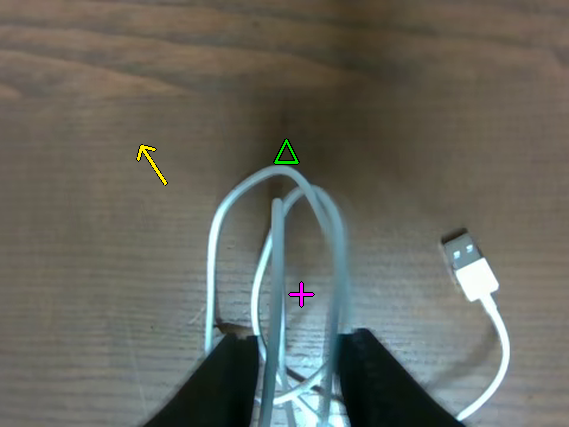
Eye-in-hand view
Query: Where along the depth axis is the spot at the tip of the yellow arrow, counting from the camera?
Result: roughly 176 millimeters
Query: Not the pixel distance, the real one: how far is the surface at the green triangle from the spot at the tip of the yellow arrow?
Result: roughly 66 millimeters
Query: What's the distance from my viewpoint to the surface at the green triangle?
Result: roughly 171 millimeters
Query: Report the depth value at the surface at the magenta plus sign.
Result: roughly 173 millimeters
